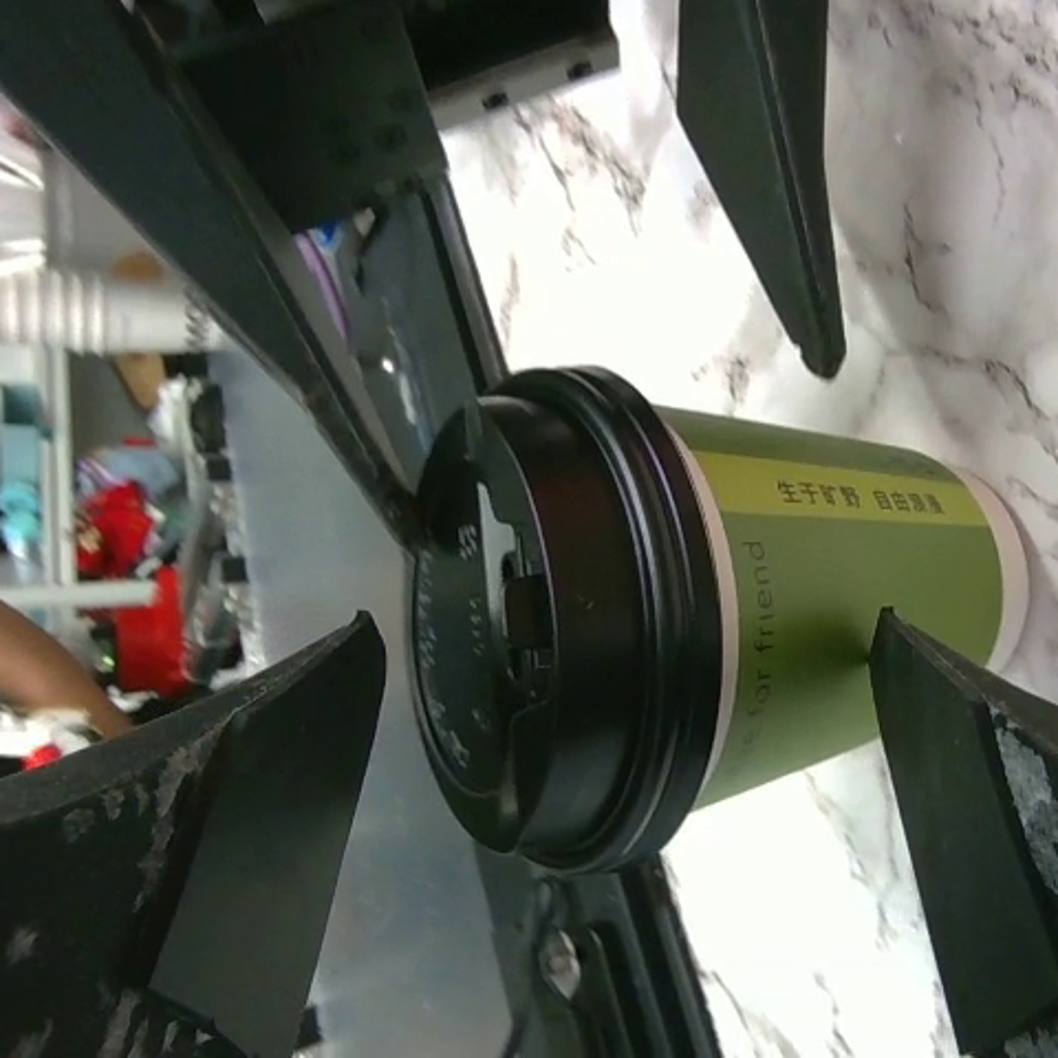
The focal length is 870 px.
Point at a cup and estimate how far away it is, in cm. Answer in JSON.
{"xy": [649, 589], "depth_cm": 12.4}
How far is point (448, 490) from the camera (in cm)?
15.6
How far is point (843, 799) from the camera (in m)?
0.244
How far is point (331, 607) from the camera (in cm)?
62.6
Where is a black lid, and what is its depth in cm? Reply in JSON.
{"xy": [567, 611], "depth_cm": 12.0}
